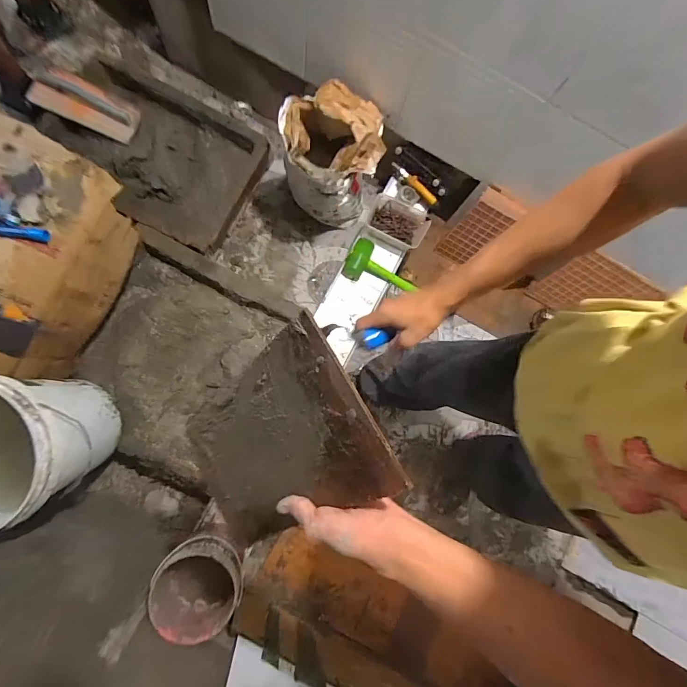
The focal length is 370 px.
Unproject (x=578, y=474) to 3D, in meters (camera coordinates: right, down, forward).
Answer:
(0.289, 0.162, 0.459)

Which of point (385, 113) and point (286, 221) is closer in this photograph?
point (385, 113)

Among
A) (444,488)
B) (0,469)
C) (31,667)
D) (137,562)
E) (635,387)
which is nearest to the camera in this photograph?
(635,387)

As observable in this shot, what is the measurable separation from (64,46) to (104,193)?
77.0 cm

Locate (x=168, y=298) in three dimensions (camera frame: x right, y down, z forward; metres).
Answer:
(-0.522, -0.134, 1.109)

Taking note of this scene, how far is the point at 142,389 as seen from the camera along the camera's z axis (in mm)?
1074

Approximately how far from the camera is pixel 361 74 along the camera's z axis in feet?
3.060

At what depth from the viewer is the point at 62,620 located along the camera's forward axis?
0.671m

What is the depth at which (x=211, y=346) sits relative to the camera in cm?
114.0

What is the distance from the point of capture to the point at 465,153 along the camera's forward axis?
1049mm

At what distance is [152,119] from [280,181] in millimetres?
434

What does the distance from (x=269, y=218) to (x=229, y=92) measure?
1.448ft

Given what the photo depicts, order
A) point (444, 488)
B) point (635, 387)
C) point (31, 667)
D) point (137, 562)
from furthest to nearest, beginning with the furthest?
1. point (444, 488)
2. point (137, 562)
3. point (31, 667)
4. point (635, 387)

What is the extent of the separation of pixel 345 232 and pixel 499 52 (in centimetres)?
64.7

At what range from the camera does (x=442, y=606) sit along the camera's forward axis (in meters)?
0.325

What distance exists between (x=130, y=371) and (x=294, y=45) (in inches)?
39.03

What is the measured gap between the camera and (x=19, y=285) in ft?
2.712

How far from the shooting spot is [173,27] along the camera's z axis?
3.773ft

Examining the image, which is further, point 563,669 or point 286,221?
point 286,221

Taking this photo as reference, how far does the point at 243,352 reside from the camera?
3.641 ft

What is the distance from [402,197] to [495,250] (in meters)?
0.754

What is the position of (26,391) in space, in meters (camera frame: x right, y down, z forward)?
(-0.623, 0.096, 0.728)

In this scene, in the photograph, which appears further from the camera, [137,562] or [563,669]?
[137,562]
